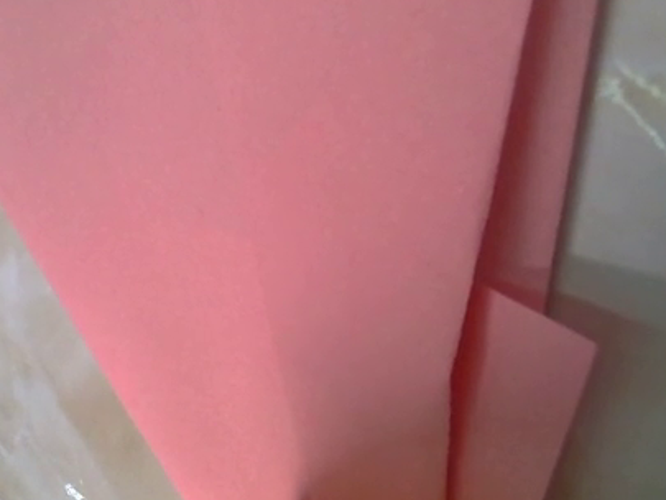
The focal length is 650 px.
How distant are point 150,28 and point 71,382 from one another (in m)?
0.07

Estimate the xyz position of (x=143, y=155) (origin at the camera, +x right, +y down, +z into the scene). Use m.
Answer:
(-0.028, -0.014, 0.096)

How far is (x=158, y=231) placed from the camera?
0.10 meters

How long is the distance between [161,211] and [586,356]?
0.06m

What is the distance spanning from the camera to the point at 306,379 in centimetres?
8.2

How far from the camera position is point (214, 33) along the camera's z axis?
8.3cm

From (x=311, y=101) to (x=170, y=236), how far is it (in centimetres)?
3.3

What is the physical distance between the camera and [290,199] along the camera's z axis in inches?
3.14

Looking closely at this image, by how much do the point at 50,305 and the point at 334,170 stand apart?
0.07 metres

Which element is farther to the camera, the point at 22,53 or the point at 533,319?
the point at 22,53

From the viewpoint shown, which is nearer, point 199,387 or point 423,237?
point 423,237

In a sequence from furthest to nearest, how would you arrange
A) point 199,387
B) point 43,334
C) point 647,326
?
point 43,334
point 199,387
point 647,326

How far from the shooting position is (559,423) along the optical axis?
0.211 ft

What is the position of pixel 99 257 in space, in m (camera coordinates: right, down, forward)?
(-0.039, 0.001, 0.107)

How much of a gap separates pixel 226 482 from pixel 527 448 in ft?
0.16

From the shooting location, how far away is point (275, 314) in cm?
8.4

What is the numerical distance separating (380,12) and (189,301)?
0.05 m

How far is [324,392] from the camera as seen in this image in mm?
81

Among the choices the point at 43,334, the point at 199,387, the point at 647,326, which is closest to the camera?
the point at 647,326

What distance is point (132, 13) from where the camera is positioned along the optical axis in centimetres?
9.2

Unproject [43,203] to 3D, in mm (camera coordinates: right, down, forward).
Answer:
(-53, -8, 115)

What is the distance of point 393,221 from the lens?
71 millimetres

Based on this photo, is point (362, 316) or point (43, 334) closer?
point (362, 316)
